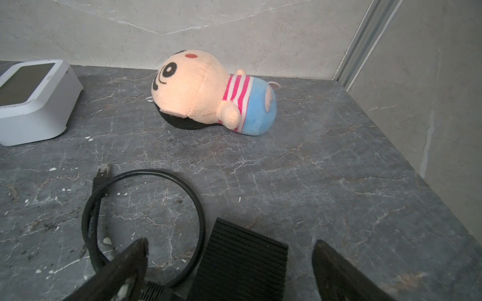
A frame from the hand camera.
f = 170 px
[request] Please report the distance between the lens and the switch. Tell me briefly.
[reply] About 0.131 metres from the camera.
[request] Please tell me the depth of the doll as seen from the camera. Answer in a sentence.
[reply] The doll sits about 0.199 metres away.
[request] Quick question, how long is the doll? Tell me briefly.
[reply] 0.158 metres.
